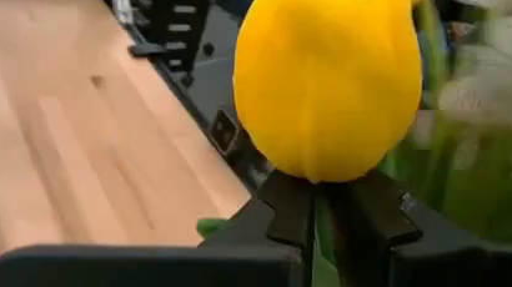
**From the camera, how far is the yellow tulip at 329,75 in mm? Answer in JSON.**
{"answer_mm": 80}

